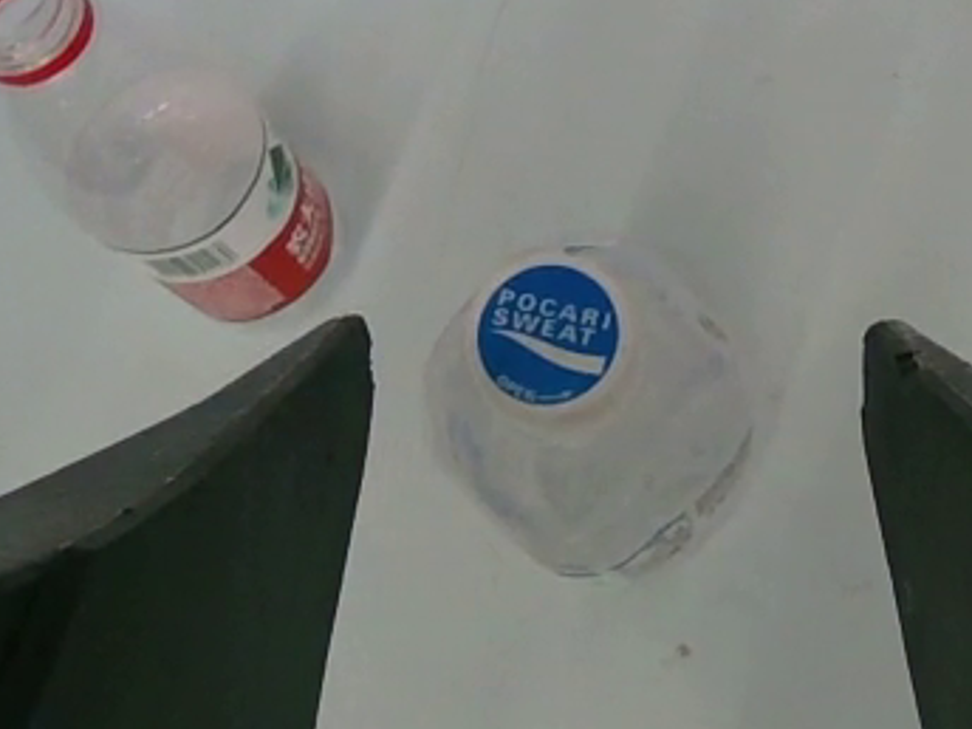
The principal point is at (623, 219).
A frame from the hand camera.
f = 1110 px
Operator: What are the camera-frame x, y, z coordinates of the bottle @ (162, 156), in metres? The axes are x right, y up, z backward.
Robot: (-0.125, 0.017, -0.300)
